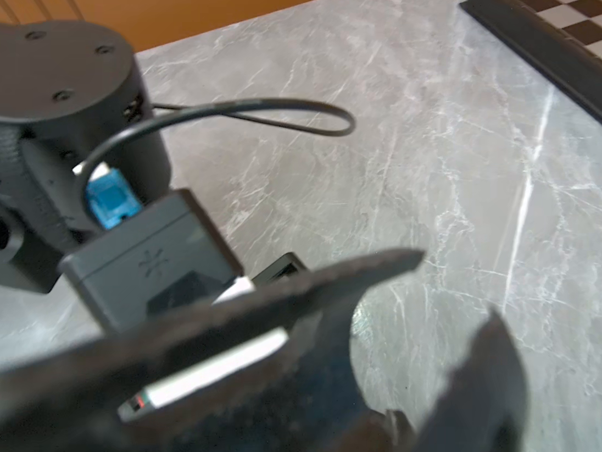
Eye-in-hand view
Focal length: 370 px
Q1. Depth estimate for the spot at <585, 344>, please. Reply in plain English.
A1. 0.216 m.

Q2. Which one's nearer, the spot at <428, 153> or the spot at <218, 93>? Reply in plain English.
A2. I'd say the spot at <428, 153>.

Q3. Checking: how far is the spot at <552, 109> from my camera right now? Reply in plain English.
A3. It's about 0.335 m away.

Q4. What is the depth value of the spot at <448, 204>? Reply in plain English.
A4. Close to 0.295 m.

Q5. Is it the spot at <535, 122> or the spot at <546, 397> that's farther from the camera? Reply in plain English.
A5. The spot at <535, 122> lies farther out.

